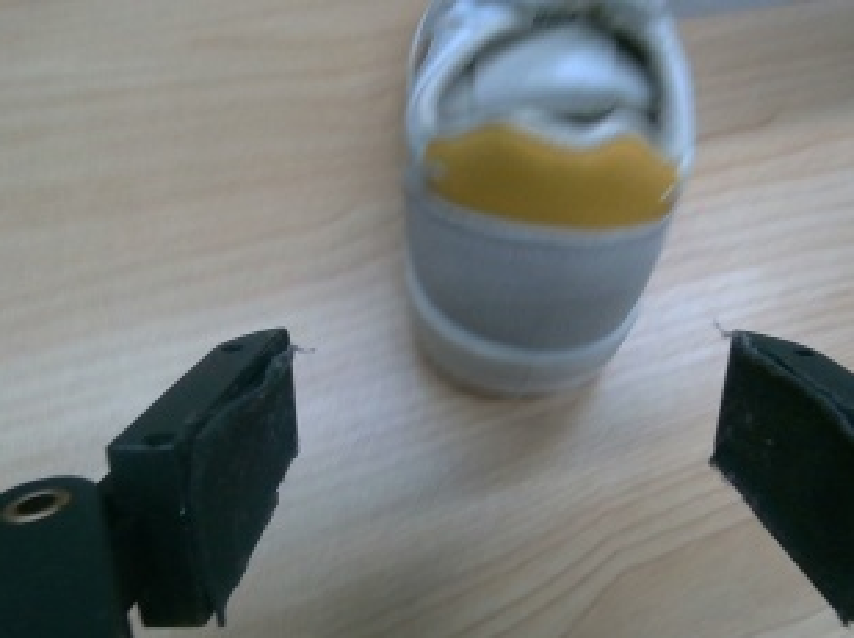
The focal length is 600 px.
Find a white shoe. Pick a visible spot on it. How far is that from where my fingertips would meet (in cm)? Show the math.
Where the fingertips would meet: at (501, 371), depth ≈ 11.4 cm
White shoe: at (512, 161), depth ≈ 10.3 cm
Forward = object depth - fingertip depth = 10.3 - 11.4 = -1.1 cm
Right of the fingertips ≈ 0.1 cm
Down from the fingertips ≈ -3.7 cm
Distance = √(forward² + right² + down²) = √((-1.1)² + 0.1² + (-3.7)²) = 3.9 cm
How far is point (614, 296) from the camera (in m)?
0.124
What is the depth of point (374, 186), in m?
0.189
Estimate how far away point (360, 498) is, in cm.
14.0
